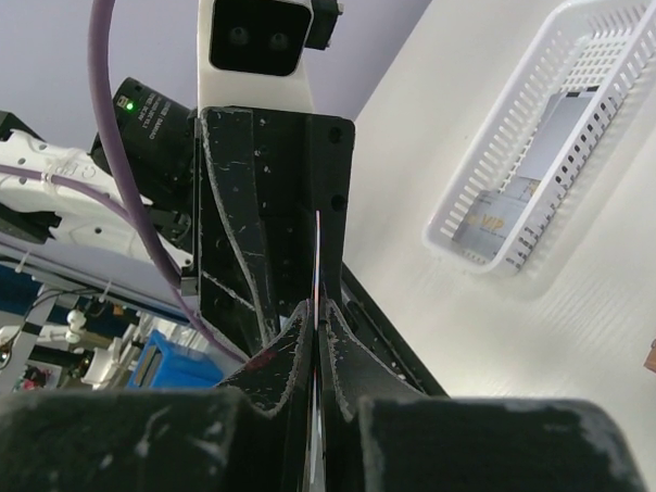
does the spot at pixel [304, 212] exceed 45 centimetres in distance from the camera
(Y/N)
N.
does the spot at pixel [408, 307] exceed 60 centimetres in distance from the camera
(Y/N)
N.
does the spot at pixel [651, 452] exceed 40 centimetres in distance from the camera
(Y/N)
N.
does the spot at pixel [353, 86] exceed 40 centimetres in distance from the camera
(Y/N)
Y.
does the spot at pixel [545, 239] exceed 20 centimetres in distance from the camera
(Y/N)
Y.
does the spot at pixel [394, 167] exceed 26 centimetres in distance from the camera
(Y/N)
Y.
